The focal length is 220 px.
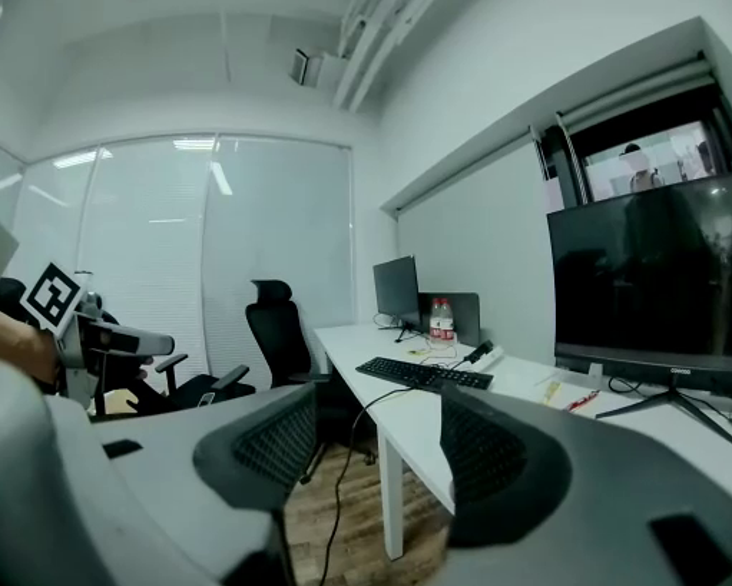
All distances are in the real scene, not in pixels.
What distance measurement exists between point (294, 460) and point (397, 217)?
1.899 m

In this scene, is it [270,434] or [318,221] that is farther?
[318,221]

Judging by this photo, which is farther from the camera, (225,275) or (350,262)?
(350,262)

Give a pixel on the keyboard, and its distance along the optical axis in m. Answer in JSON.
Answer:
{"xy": [424, 374], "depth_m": 0.618}

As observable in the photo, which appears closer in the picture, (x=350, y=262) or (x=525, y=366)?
(x=525, y=366)

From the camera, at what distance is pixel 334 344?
1.136 metres

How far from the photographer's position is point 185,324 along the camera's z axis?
4.166 ft

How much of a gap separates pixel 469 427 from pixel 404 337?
1149mm

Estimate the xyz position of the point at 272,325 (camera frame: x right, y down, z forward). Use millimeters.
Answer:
(-548, 197, 1228)

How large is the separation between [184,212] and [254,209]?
0.521 metres

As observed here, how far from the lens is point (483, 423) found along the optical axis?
0.243 feet

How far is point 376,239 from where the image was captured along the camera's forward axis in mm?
1773

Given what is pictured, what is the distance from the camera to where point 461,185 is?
3.628ft

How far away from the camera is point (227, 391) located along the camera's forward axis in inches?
35.89

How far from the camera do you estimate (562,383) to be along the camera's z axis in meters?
0.447

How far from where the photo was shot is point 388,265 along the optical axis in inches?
52.05

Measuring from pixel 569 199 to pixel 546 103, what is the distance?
409 millimetres

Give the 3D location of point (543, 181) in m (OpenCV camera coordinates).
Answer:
(0.742, -0.461, 0.672)
